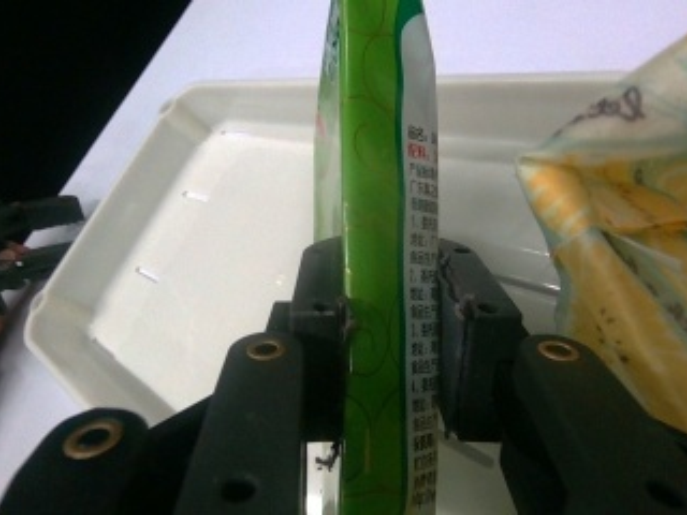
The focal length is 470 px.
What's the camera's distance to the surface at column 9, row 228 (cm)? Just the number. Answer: 37.3
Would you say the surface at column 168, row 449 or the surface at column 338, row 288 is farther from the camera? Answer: surface at column 338, row 288
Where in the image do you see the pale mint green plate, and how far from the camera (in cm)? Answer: No pale mint green plate in this image
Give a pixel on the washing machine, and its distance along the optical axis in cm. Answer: Not in this picture
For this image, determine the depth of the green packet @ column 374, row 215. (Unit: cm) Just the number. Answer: 8.5
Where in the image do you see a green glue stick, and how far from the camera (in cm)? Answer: Not in view
